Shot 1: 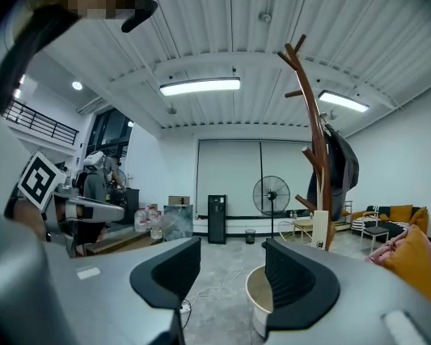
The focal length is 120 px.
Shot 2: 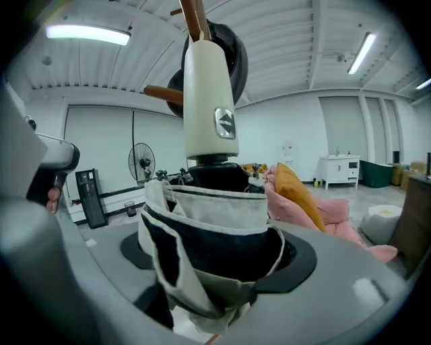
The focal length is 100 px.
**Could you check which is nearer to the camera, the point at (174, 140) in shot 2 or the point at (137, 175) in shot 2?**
The point at (137, 175) in shot 2.

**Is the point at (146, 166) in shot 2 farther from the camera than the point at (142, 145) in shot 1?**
Nope.

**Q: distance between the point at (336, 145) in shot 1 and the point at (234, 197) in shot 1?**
2.83 m.

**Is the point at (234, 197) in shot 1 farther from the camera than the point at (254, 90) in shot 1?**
Yep.

